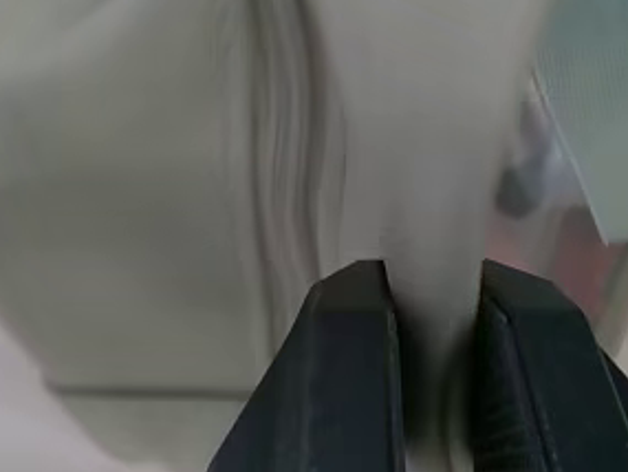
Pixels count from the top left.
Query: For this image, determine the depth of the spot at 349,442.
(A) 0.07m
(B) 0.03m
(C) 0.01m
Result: A
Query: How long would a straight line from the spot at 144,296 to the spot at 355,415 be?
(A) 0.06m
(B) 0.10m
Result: A
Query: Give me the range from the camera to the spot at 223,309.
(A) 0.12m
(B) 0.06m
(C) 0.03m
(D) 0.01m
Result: A
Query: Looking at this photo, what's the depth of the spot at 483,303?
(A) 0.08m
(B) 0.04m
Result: A
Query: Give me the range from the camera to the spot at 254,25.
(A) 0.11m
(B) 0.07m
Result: A
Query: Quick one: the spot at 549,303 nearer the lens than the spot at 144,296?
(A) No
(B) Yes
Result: B
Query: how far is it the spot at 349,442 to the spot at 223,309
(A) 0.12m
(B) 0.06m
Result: B
